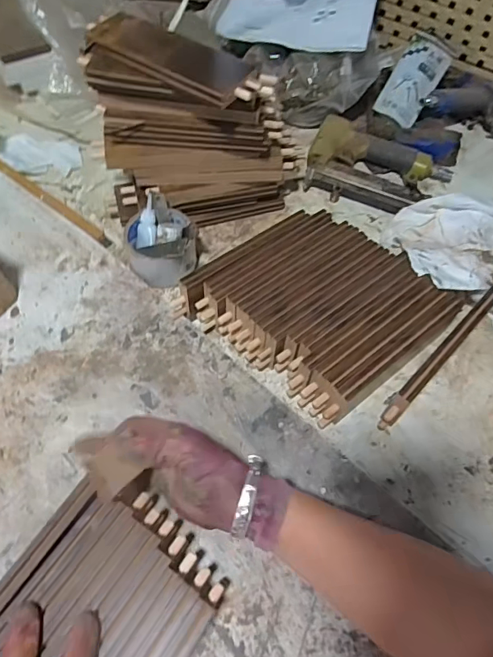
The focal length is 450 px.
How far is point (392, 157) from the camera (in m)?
0.655
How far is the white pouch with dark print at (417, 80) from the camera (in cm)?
71.0
